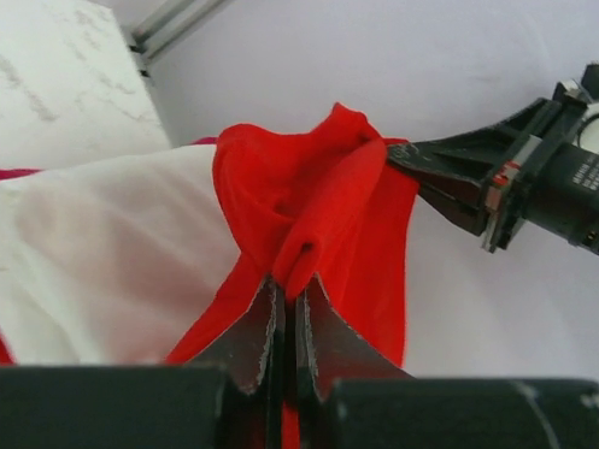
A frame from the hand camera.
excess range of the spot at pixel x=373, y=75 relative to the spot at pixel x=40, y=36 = 7.3 cm.
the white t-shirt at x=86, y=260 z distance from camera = 22.2 cm.
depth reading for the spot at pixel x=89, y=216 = 22.7 cm.
